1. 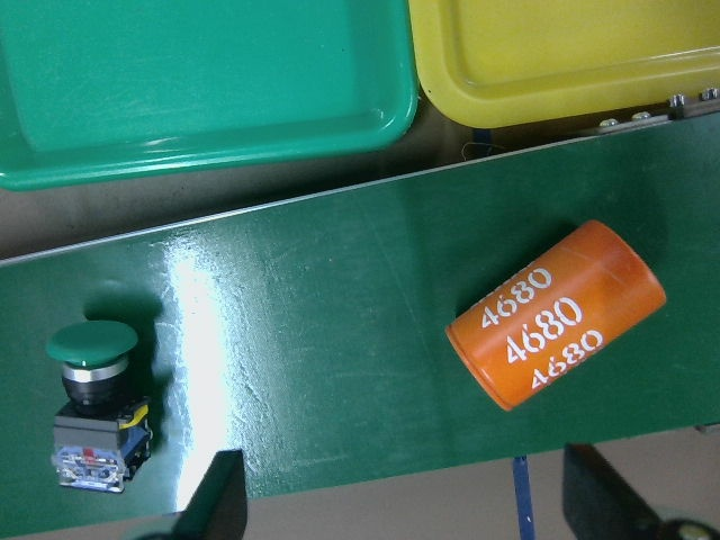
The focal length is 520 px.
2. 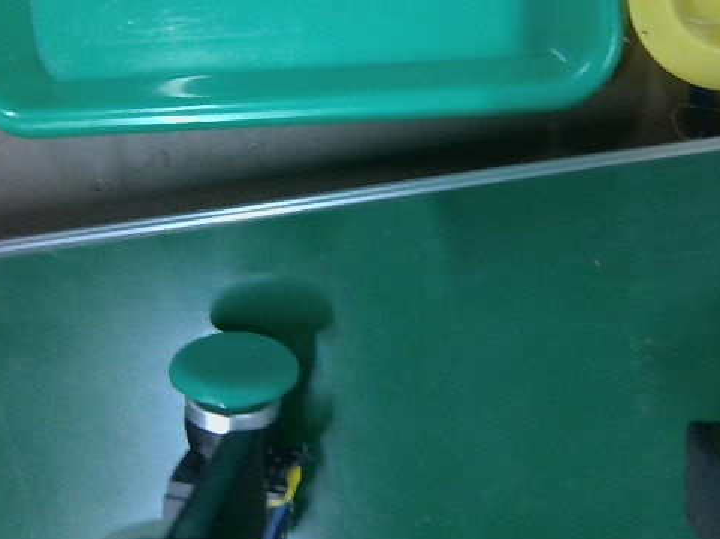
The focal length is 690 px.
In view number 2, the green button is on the left.
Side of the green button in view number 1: left.
